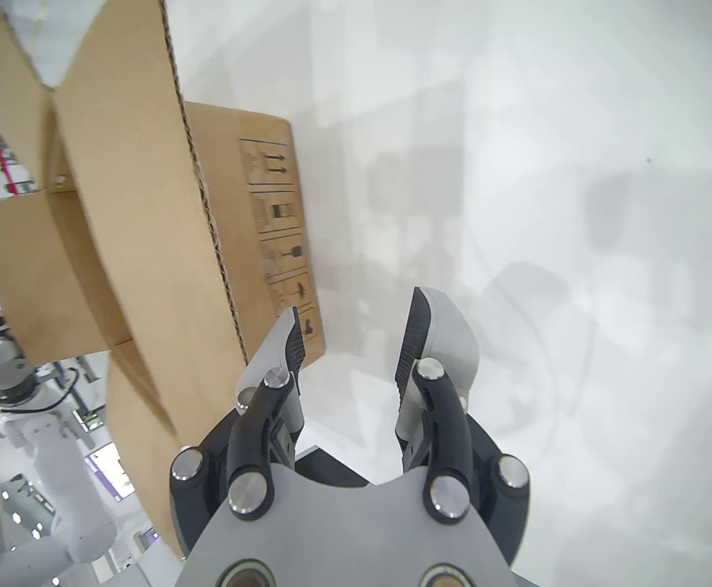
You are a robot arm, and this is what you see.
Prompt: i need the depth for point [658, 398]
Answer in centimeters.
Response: About 13.9 centimeters.

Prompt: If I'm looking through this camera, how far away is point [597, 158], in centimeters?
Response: About 12.3 centimeters.

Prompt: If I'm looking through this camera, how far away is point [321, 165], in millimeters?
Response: About 228 millimeters.

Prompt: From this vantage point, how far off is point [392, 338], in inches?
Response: About 9.6 inches.

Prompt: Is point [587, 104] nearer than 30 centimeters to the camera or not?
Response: Yes.

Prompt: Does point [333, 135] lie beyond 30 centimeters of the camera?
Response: No.

